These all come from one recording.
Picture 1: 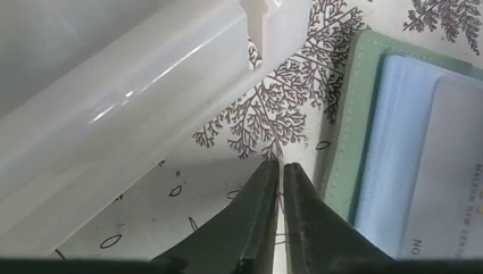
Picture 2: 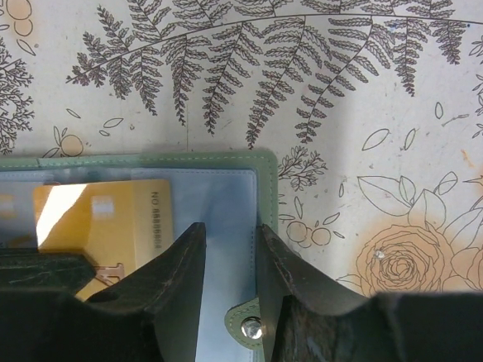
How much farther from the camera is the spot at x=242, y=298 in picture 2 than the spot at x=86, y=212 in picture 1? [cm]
2.2

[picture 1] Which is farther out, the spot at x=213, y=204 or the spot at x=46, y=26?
spot at x=213, y=204

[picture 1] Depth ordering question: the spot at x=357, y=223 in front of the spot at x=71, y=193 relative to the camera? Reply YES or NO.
NO

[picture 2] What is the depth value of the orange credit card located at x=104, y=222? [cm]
14.7

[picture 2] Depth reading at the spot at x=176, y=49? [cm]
14.5

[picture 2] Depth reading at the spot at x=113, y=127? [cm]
15.2

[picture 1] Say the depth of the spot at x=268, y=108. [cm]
15.1

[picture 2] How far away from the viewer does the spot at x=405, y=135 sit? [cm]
14.5

